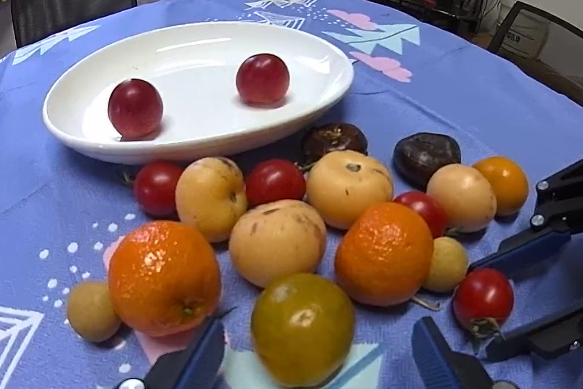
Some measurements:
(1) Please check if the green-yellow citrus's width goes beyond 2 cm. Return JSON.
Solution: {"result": true}
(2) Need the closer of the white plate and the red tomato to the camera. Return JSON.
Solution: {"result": "red tomato"}
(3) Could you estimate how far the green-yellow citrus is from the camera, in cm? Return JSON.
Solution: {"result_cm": 11}
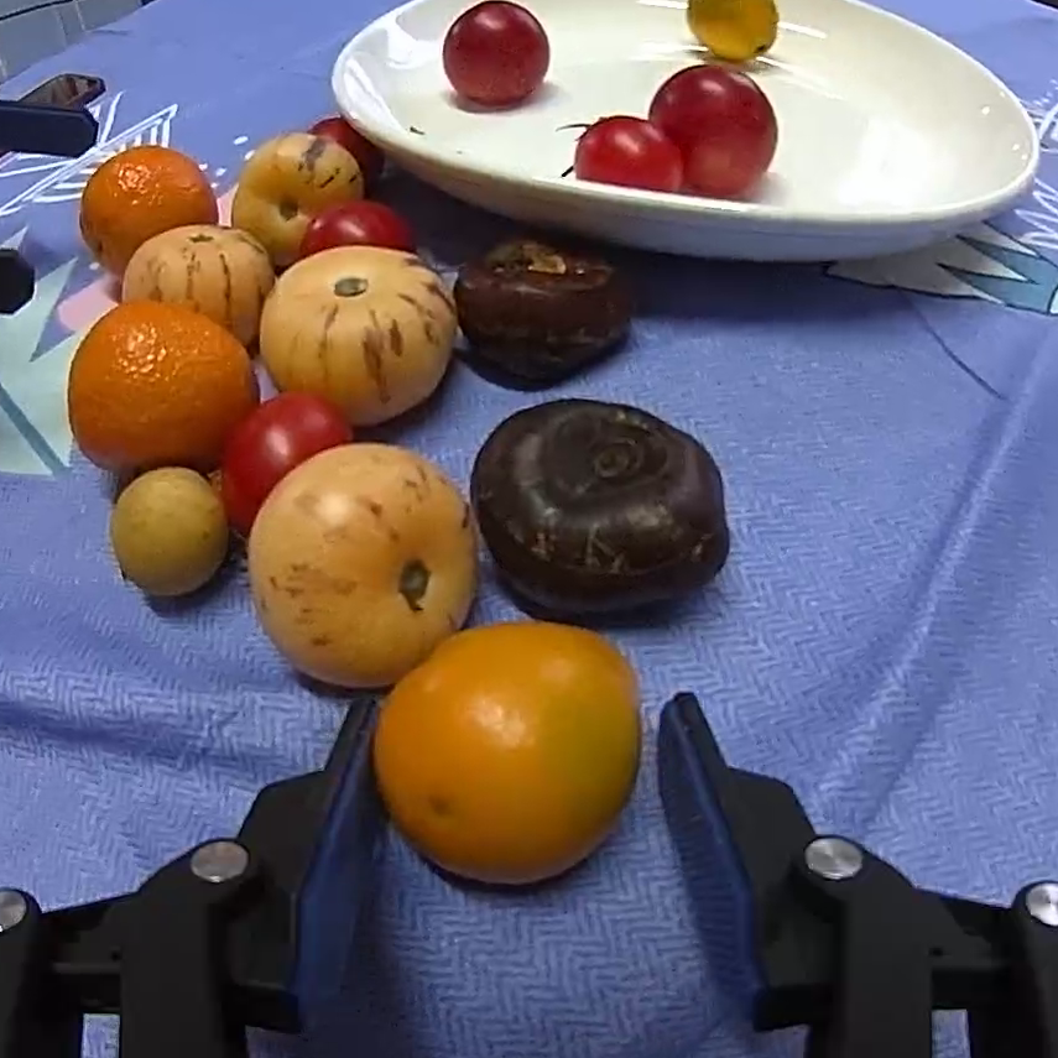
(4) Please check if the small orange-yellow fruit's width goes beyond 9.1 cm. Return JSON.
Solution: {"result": false}
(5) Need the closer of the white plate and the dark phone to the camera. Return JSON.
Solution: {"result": "white plate"}
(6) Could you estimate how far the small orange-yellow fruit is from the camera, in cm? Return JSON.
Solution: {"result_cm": 10}
